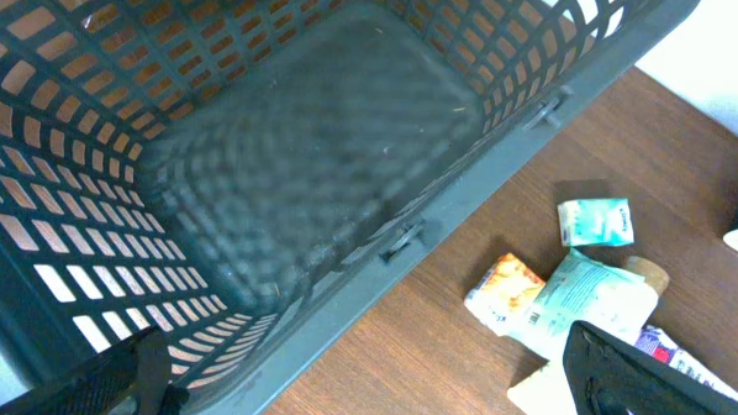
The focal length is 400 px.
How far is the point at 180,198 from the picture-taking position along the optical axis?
1.294 feet

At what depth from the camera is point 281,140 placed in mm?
421

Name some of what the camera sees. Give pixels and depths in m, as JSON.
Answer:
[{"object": "grey basket", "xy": [307, 167], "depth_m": 0.420}]

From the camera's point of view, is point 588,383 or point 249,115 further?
point 249,115

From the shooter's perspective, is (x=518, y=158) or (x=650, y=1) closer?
(x=518, y=158)

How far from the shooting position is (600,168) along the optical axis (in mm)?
493

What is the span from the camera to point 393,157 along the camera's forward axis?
43.5 centimetres

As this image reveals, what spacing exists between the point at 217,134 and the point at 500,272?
0.332 m

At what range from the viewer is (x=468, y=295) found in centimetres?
43.5

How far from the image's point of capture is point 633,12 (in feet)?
0.737

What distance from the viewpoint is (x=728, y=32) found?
0.432 metres

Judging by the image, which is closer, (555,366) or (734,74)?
(555,366)

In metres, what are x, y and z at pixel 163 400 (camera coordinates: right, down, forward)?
(-0.048, 0.045, 0.093)

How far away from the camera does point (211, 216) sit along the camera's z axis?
0.397 metres

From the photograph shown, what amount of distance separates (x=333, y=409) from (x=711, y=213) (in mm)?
510

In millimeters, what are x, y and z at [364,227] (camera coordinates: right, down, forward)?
(-4, 21, 417)

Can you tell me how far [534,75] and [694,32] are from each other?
258 mm

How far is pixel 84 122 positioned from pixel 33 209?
12.4cm
